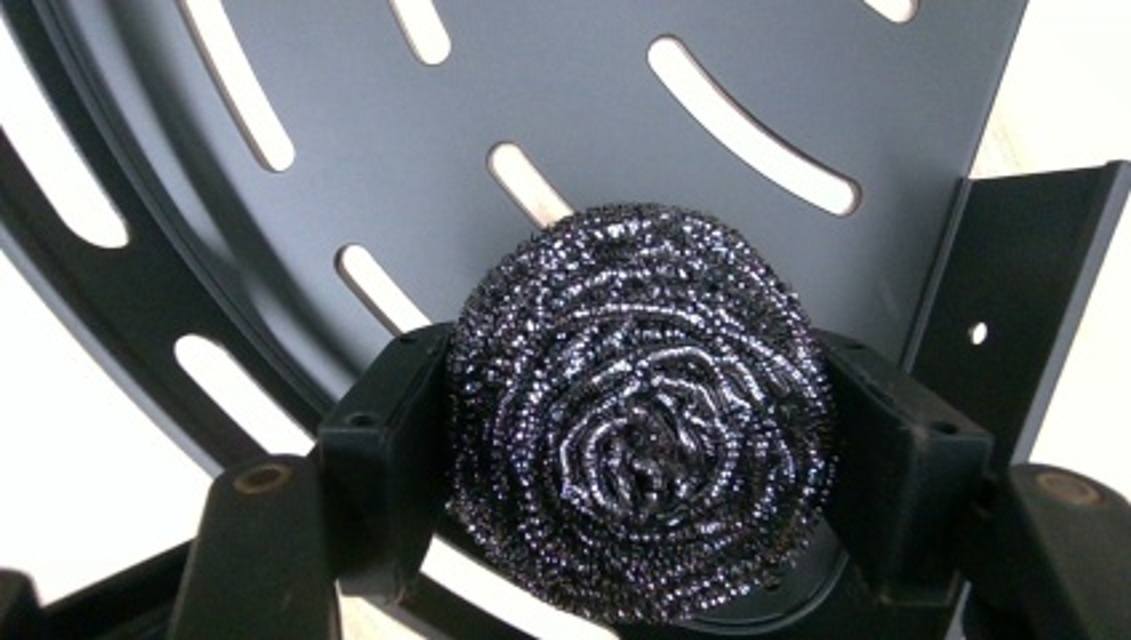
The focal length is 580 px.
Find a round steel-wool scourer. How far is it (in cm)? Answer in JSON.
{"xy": [641, 441], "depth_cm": 7.2}
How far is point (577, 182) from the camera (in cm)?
12.7
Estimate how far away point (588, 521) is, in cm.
7.5
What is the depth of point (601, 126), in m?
0.12
